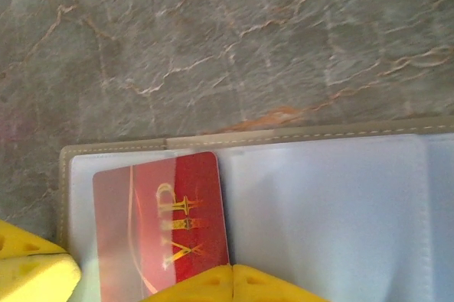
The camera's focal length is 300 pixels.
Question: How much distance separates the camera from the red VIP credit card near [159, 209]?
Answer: Approximately 117 mm.

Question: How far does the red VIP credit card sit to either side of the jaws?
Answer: Left: 30 mm.

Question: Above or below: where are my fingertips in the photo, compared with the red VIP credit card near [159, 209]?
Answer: Below.

